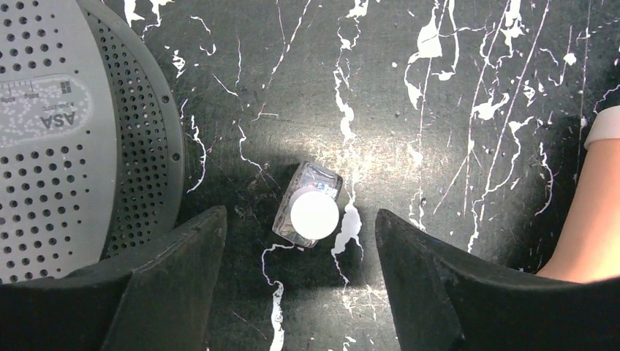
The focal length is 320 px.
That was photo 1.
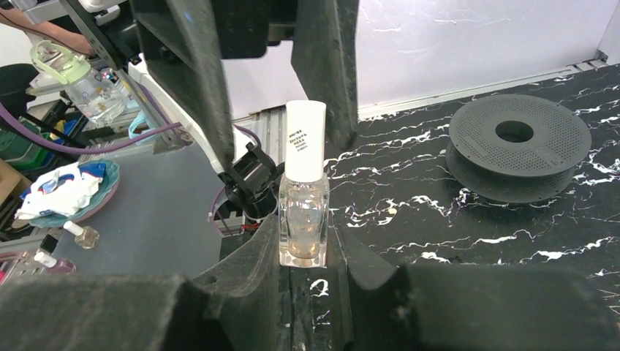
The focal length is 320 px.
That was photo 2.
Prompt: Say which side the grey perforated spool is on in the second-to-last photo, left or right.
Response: left

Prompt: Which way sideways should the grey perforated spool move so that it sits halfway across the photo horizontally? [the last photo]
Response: left

